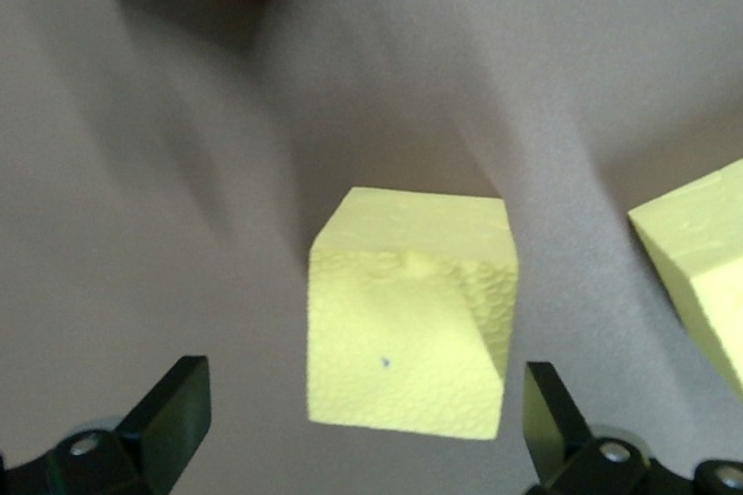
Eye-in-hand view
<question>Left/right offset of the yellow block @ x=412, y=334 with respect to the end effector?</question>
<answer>right 14 mm</answer>
